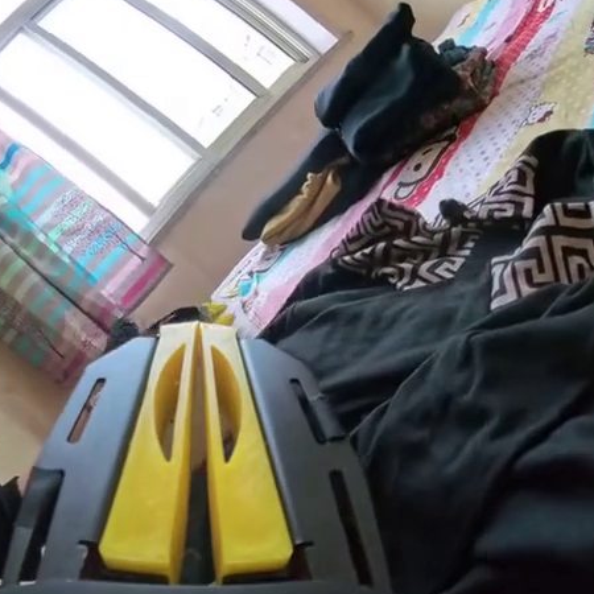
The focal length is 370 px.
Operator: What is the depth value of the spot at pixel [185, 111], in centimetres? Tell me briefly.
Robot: The range from the camera to the spot at pixel [185, 111] is 159.2cm.
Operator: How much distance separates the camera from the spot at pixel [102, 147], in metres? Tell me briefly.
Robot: Measured from the camera, the spot at pixel [102, 147] is 1.450m away.
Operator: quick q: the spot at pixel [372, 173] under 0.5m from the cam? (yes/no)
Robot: No
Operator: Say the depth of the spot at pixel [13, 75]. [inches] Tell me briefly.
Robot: In camera coordinates, the spot at pixel [13, 75] has a depth of 49.6in.
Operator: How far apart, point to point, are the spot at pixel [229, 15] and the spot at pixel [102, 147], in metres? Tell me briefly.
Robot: From the spot at pixel [229, 15] to the spot at pixel [102, 147] it is 1.004m.
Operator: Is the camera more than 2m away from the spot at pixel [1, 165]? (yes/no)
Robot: No
